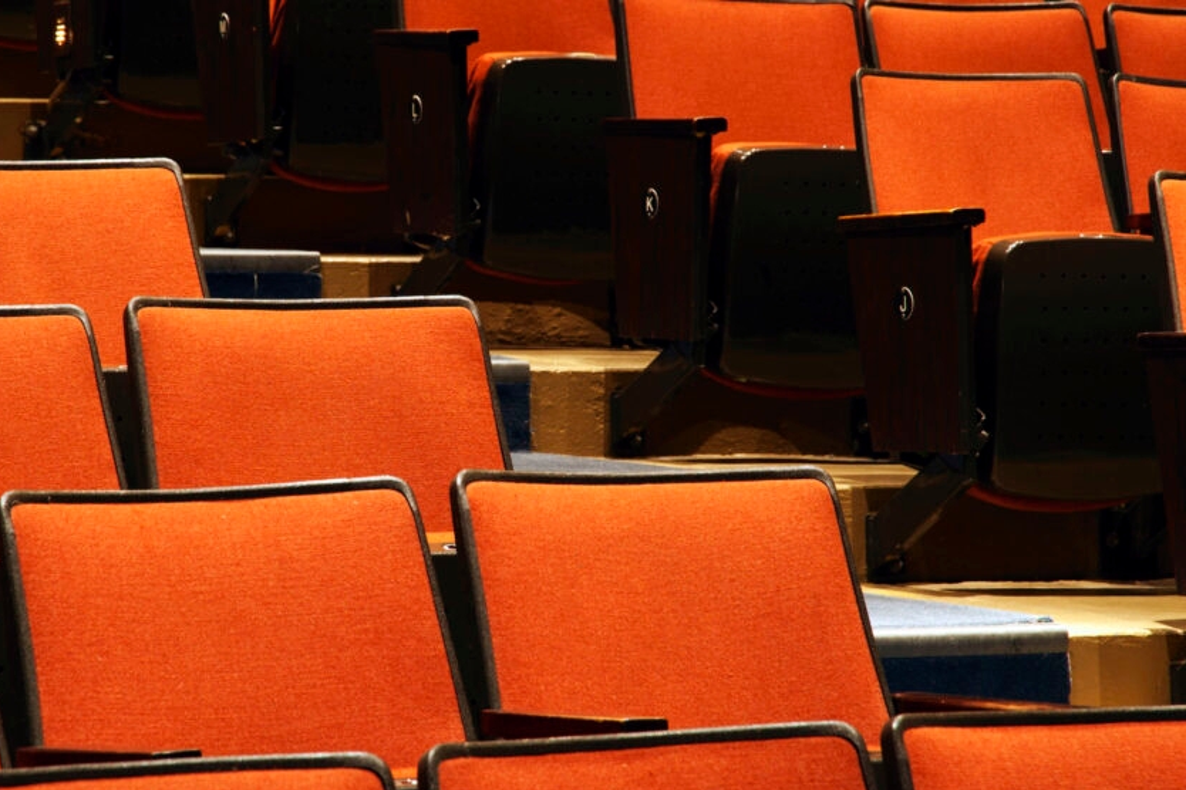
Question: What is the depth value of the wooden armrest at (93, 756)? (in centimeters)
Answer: Roughly 354.0 cm.

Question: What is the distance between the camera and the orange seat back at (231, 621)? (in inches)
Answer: Roughly 153.1 in.

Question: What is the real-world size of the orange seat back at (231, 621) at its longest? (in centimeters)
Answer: Roughly 50.7 cm.

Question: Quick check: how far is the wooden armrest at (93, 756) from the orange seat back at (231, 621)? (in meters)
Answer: Roughly 0.391 m.

